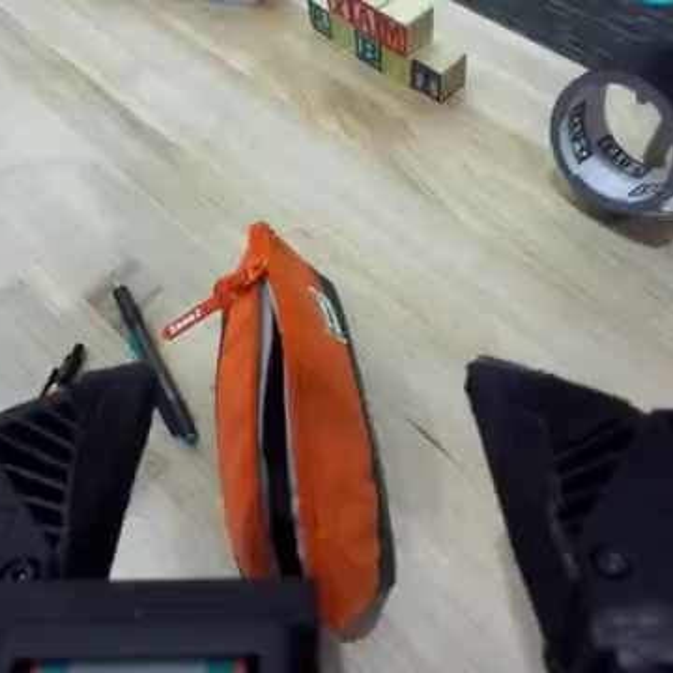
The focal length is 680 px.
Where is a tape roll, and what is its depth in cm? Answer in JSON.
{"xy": [670, 75], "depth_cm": 38.2}
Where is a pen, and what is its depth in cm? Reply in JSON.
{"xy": [172, 408], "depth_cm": 43.1}
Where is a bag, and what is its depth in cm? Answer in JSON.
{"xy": [301, 468], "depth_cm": 31.7}
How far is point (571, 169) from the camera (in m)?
0.454
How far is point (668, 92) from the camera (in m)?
0.378
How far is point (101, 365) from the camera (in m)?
0.464
